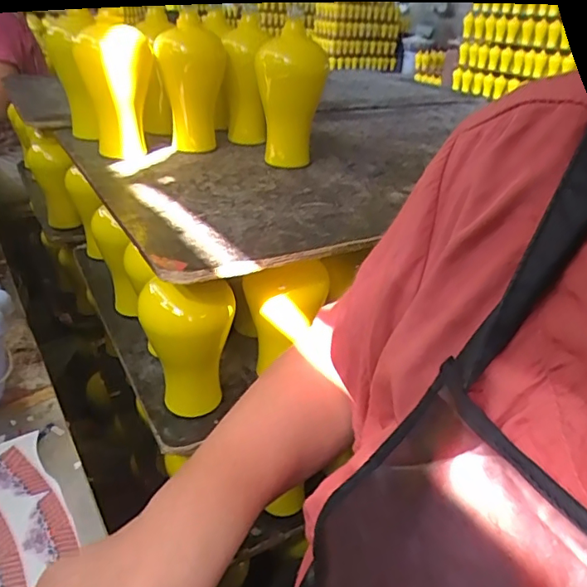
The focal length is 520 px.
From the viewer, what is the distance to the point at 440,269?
24.1cm

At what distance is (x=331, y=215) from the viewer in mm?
608

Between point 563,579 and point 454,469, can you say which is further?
point 454,469

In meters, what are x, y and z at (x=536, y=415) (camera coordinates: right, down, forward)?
(0.092, 0.046, 0.196)

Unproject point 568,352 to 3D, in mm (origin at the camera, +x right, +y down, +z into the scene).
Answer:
(101, 22, 190)

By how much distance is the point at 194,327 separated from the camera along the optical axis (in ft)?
1.77

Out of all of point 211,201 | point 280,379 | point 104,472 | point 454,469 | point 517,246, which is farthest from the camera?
point 104,472

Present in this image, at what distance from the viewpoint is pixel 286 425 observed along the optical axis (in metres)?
0.35

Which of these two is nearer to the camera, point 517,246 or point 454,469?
point 454,469

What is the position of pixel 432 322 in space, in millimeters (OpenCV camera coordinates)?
(65, 14, 241)

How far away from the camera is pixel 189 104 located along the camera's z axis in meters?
0.86

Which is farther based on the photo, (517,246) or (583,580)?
(517,246)

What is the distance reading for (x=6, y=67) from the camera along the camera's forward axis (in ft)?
4.62

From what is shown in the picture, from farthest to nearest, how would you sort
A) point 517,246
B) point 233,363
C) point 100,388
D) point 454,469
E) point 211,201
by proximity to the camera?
point 100,388 > point 233,363 > point 211,201 > point 517,246 > point 454,469

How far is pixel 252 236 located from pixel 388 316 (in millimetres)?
283

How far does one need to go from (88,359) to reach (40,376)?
570 mm

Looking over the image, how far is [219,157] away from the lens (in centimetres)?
80.3

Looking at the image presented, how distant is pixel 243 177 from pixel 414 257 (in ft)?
1.62

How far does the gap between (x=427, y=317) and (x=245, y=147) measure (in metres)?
0.70

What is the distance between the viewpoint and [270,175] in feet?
2.39

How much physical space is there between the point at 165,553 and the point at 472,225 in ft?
0.75

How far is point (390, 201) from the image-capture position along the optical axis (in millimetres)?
659

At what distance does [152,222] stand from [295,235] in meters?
0.15
